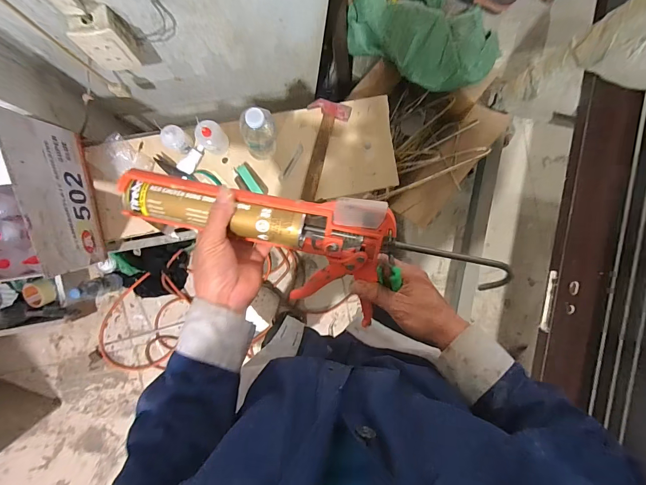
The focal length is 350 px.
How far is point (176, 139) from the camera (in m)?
0.70
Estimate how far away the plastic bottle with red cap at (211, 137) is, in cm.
72.3
